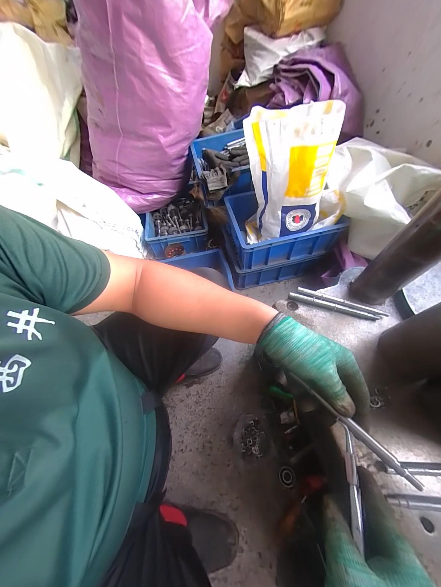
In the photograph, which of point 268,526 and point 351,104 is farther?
point 351,104

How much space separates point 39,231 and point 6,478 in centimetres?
22.9

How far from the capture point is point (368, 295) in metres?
0.385

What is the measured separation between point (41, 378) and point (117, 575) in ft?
0.993

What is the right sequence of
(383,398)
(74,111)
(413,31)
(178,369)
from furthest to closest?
(74,111)
(413,31)
(178,369)
(383,398)

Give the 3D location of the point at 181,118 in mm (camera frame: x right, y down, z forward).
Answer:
(-134, -604, 699)

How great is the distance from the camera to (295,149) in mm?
537

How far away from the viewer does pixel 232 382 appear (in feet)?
2.454

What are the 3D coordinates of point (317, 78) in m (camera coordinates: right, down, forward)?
(0.328, -0.731, 0.689)

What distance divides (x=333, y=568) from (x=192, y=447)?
1.947ft

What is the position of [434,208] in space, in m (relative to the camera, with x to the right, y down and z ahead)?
(0.260, -0.103, 0.246)

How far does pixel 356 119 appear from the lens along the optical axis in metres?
0.845

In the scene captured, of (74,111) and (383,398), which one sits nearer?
(383,398)

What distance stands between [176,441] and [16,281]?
69.2 centimetres

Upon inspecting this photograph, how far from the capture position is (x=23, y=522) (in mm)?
158

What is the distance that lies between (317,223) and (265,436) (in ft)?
2.446

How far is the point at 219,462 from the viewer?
0.642 metres

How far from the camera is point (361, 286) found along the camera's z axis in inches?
14.91

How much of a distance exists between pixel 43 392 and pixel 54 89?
1.433m

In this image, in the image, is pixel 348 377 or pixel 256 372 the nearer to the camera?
pixel 348 377

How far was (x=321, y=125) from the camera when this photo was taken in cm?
49.0

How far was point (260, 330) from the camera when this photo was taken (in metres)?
0.287

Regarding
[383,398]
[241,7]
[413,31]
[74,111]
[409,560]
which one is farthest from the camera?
[74,111]
